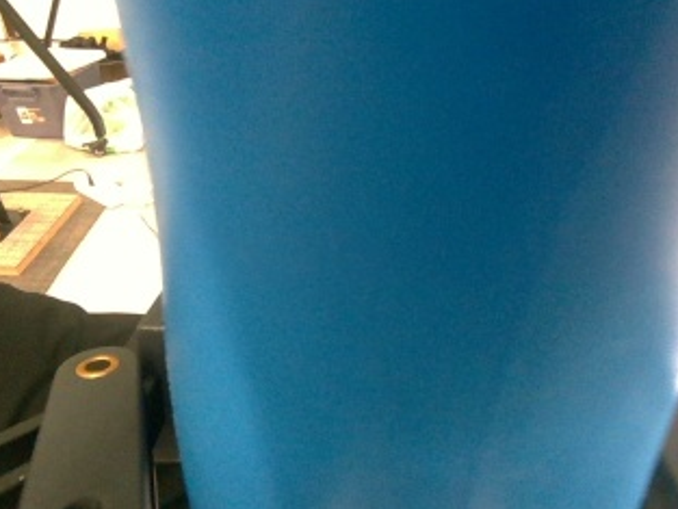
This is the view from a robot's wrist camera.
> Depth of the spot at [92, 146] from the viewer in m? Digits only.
2.71
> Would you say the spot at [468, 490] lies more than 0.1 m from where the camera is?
no
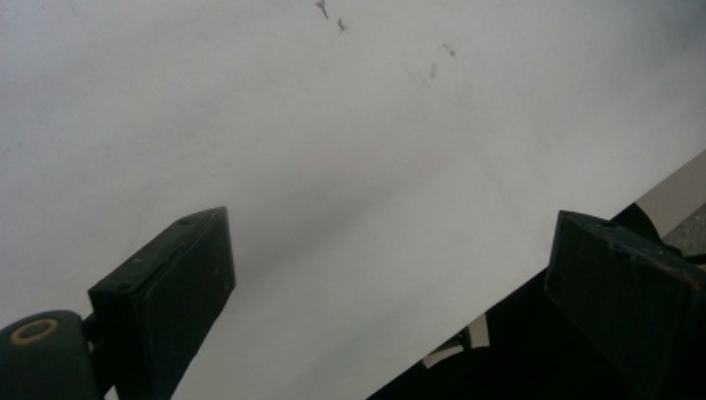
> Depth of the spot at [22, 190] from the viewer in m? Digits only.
0.14
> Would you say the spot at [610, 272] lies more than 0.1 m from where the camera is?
no
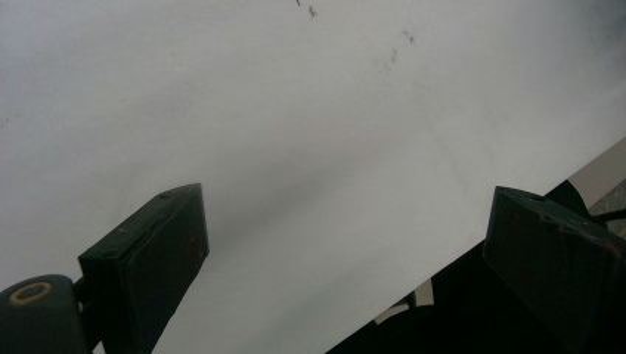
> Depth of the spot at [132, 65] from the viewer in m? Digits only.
0.14
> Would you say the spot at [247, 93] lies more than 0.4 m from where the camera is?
no
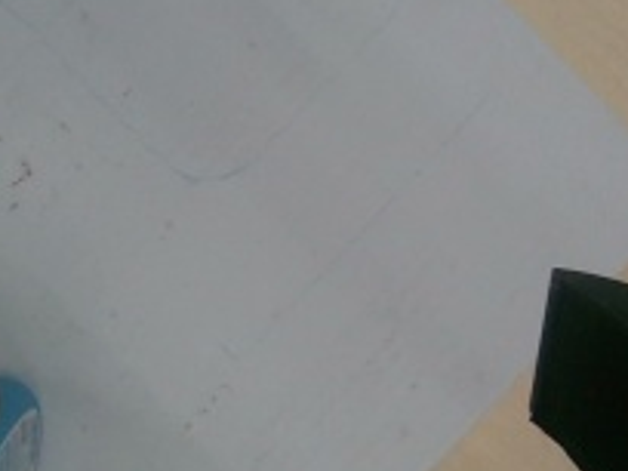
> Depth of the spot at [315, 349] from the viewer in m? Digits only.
0.42
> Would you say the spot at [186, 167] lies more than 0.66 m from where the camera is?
no
